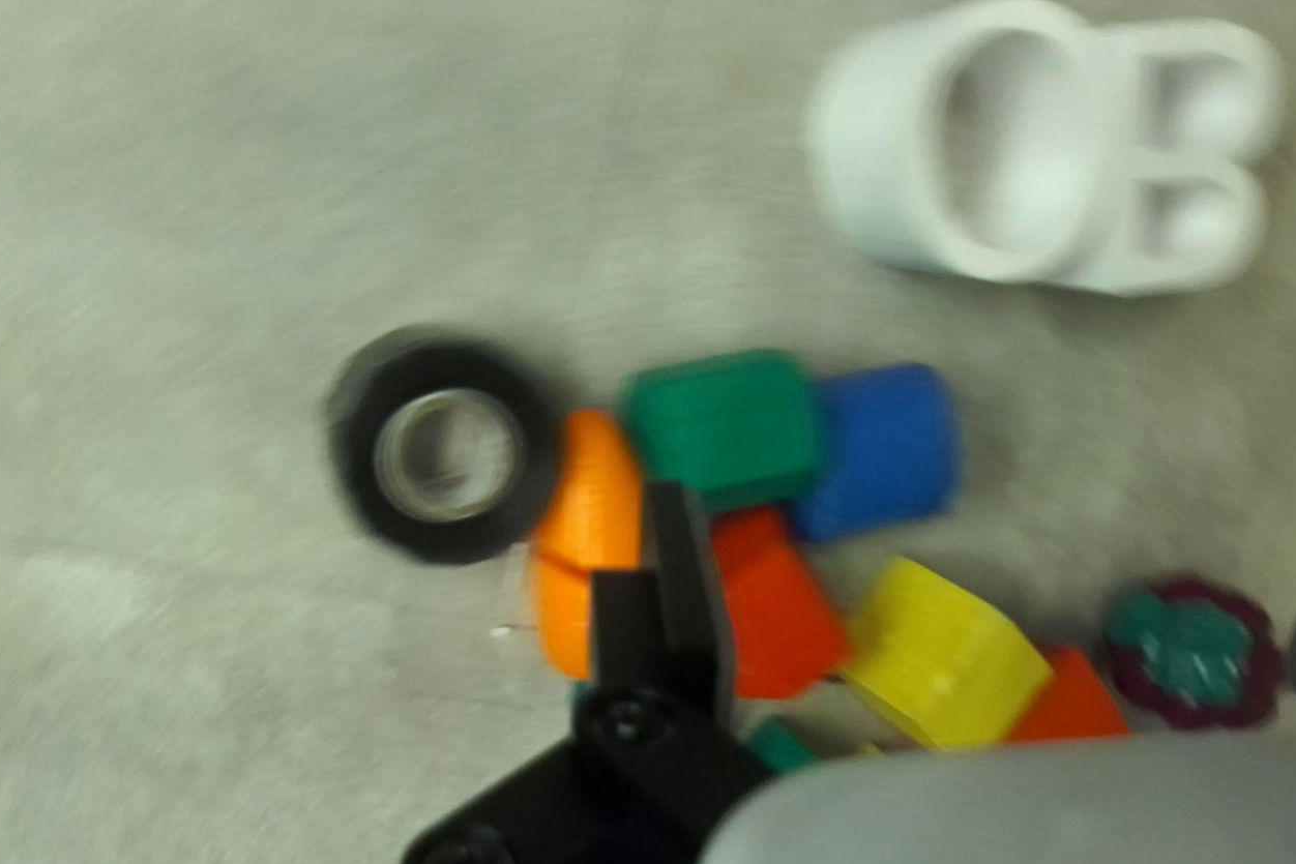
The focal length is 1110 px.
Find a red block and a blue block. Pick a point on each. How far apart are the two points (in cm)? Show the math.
Red block: pixel (781, 607), depth ~ 29.0 cm
Blue block: pixel (889, 452), depth ~ 29.1 cm
Offset in the image plane ~ 5.0 cm
Depth offset = 29.1 - 29.0 = 0.1 cm
Distance = sqrt(offset in the image plane**2 + depth offset**2) = sqrt(5.0**2 + 0.1**2) = 5.0 cm
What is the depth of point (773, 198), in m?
0.300
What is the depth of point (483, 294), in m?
0.286
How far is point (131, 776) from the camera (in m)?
0.294
